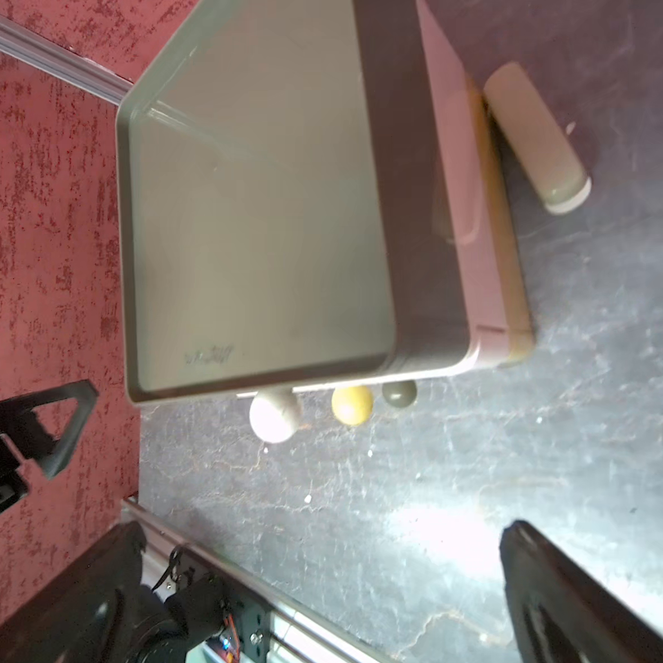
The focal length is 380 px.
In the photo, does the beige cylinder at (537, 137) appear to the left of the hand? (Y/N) N
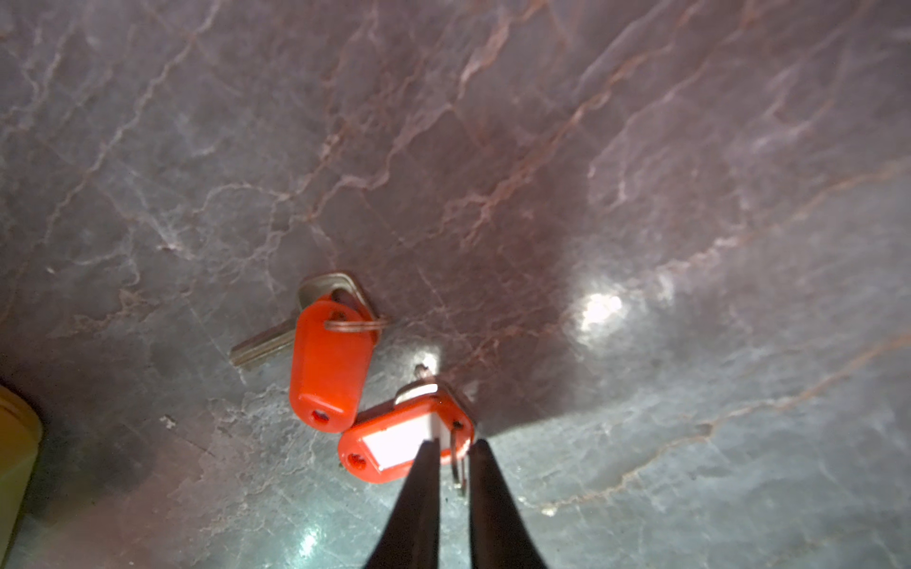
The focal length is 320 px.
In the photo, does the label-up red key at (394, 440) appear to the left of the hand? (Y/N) Y
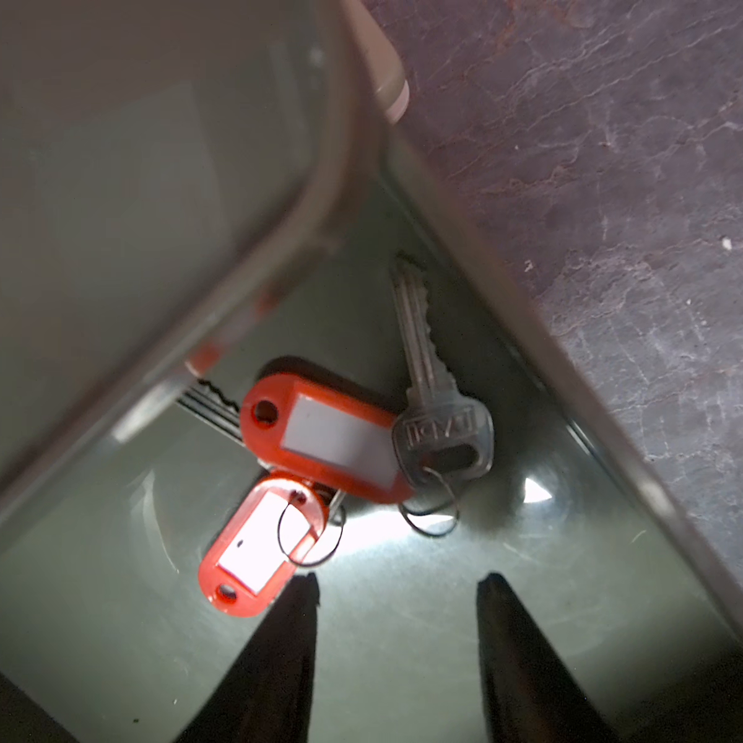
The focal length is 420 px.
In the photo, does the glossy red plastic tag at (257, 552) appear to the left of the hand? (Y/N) Y
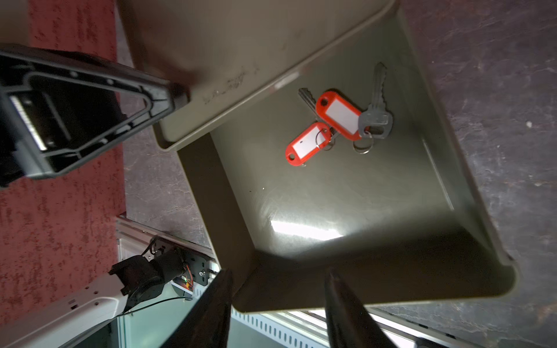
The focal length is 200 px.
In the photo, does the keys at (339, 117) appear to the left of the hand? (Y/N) N
